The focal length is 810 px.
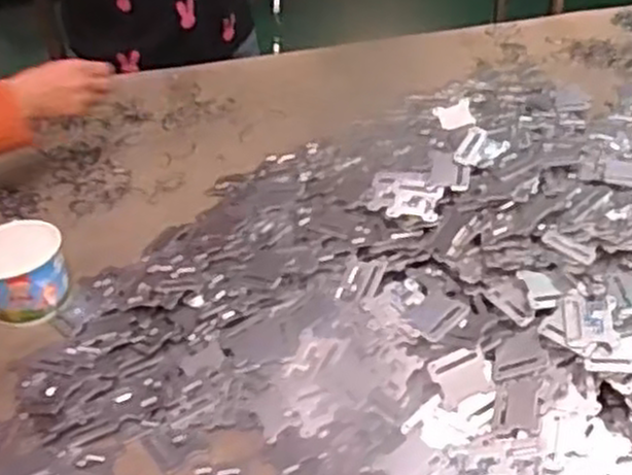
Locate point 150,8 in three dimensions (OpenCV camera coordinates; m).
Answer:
(-0.276, -0.384, 1.370)

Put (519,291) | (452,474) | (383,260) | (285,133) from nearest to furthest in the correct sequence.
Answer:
(452,474) < (519,291) < (383,260) < (285,133)

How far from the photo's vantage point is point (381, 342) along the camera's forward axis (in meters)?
0.719

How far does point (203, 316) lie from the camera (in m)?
0.803

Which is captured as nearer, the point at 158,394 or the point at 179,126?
the point at 158,394

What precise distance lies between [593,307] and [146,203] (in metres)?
0.592

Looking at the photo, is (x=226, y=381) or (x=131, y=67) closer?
(x=226, y=381)

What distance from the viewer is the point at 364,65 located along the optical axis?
49.54 inches

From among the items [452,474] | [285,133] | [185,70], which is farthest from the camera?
[185,70]

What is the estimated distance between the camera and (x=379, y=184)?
0.822 meters

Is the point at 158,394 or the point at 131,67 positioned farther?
the point at 131,67

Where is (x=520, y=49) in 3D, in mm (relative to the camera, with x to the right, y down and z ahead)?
(340, -312, 1313)

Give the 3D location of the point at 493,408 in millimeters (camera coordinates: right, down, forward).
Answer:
(150, 145, 676)

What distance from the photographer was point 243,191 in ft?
3.347

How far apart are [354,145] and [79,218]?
1.183 feet

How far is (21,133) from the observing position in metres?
1.026

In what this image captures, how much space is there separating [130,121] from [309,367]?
0.640m

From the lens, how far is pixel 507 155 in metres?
0.793

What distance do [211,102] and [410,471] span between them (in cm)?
76.9

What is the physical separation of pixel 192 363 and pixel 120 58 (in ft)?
2.445

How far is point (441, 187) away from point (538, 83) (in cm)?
51.0

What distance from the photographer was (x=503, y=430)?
25.83 inches

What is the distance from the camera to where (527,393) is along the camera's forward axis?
26.23 inches
